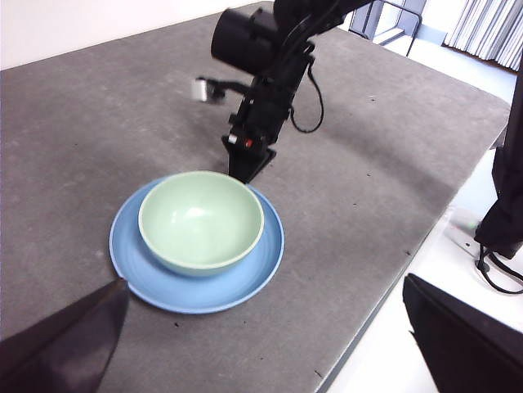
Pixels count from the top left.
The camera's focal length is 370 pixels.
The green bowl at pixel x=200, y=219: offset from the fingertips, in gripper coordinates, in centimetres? Move the gripper 9.0 cm left, 12.7 cm down and 34.3 cm forward.
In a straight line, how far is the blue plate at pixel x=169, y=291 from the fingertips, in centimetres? The gap is 33.1 cm.
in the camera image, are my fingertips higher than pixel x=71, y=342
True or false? True.
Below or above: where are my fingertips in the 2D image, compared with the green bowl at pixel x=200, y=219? In the 2D image, the fingertips are below the green bowl at pixel x=200, y=219.
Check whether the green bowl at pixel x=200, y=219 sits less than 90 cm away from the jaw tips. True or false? true
